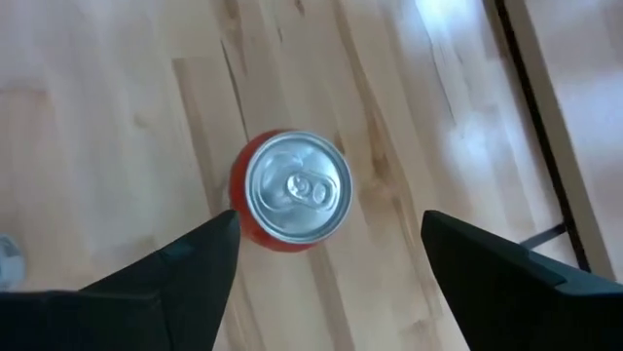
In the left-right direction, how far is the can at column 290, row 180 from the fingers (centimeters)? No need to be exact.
Estimate: 2 cm to the left.
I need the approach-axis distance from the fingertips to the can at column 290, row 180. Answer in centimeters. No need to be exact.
4 cm from the fingertips.
